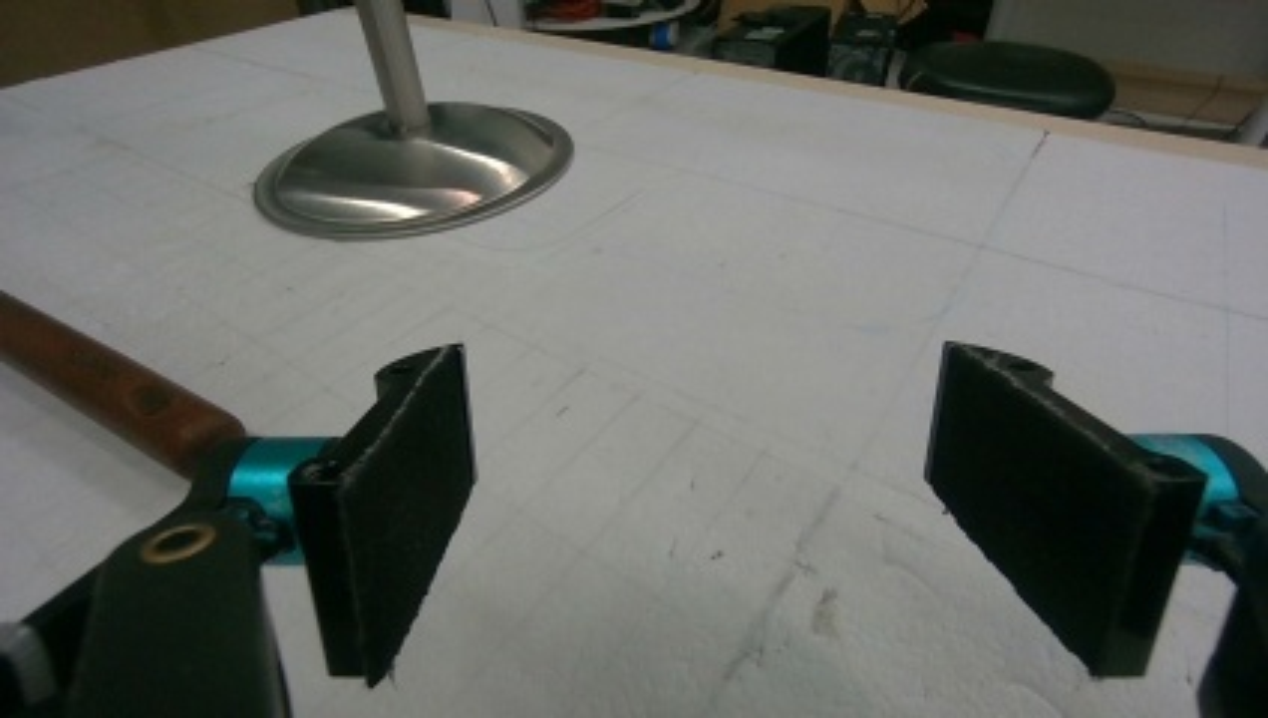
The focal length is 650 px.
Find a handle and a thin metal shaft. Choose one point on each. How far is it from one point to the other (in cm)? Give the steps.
Handle: pixel (159, 417), depth ≈ 15.9 cm
Thin metal shaft: pixel (402, 88), depth ≈ 28.6 cm
Difference in the image plane ≈ 13.5 cm
Depth difference = 28.6 - 15.9 = 12.7 cm
Distance = sqrt(difference in the image plane^2 + depth difference^2) = sqrt(13.5^2 + 12.7^2) = 18.5 cm
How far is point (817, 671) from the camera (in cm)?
12.3
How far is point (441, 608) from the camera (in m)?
0.136
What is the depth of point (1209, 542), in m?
0.064
